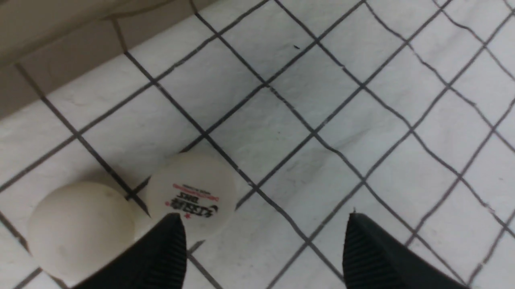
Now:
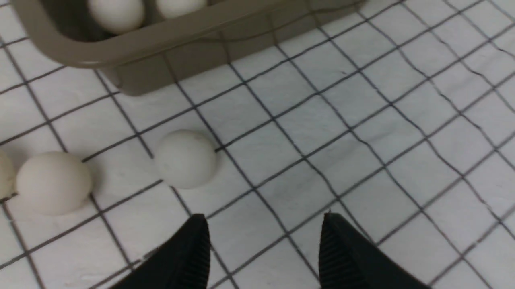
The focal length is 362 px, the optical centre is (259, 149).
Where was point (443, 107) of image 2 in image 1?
[428, 81]
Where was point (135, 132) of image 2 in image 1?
out of view
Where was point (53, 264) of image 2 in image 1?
out of view
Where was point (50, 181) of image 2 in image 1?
out of view
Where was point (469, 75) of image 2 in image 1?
[454, 31]
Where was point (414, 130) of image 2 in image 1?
[396, 120]
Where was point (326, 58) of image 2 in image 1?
[271, 27]
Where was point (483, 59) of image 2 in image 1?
[468, 5]
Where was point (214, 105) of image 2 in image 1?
[109, 126]
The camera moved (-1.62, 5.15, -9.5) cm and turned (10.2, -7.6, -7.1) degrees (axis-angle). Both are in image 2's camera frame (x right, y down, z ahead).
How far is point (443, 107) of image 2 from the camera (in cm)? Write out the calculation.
In image 1: (428, 81)
Lens distortion: small
Corrected for the turn = (428, 81) rotated by (-10.2, 7.6, 7.1) degrees = (492, 169)
Disparity in y = 169 - 107 = 62 px
Pixels from centre = 169 - 149 = 20 px
Depth = (focal length * move down - pixels from centre * move ahead) / disparity = (362 * 5.15 - 20 * (-9.5)) / 62 = (1864.3 - (-190)) / 62 = 2054.3 / 62 = 33.1 cm
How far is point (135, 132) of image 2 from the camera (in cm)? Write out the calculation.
In image 1: out of view, so can't triangulate
Depth: about 27.9 cm
